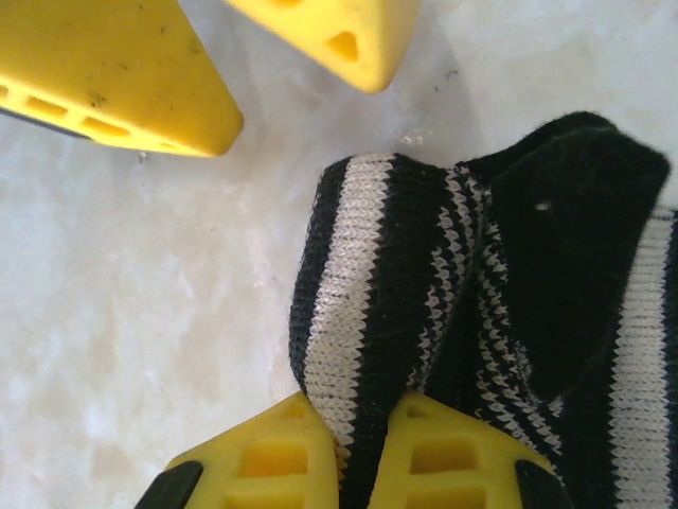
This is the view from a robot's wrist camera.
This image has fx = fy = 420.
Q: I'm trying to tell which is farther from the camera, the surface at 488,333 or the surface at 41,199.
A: the surface at 41,199
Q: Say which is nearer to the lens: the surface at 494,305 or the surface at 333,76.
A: the surface at 494,305
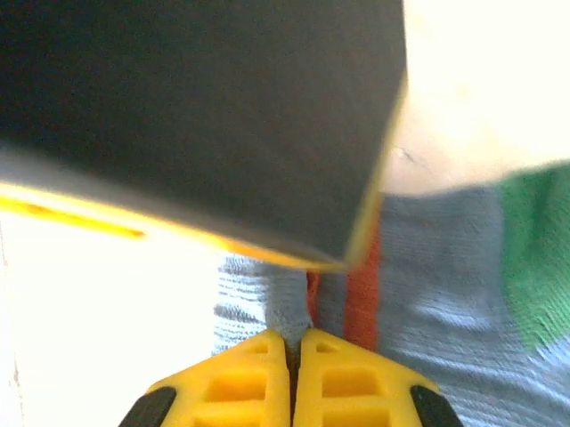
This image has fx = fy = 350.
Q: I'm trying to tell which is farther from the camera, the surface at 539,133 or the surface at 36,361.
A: the surface at 36,361
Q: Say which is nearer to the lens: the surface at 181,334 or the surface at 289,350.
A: the surface at 289,350
